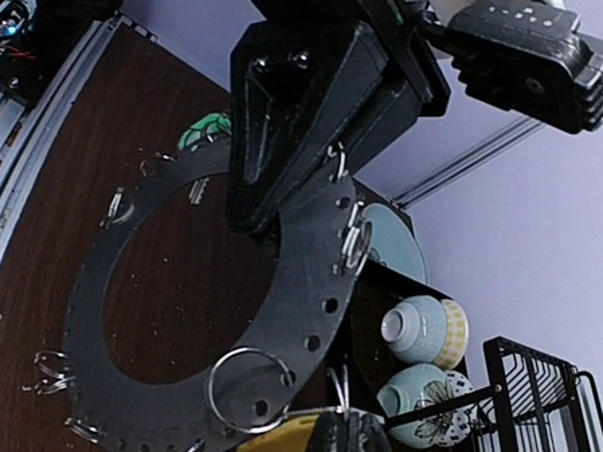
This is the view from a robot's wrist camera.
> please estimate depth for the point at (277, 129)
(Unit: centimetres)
16.9 cm
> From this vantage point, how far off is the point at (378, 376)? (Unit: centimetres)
63.5 cm
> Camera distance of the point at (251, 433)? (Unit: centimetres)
11.2 cm
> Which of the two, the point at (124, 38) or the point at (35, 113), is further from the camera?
The point at (124, 38)
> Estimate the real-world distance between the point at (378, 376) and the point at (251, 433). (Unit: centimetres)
56.2 cm
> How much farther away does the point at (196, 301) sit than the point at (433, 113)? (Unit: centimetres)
30.1 cm
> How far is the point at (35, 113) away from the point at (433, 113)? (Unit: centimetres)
43.4 cm
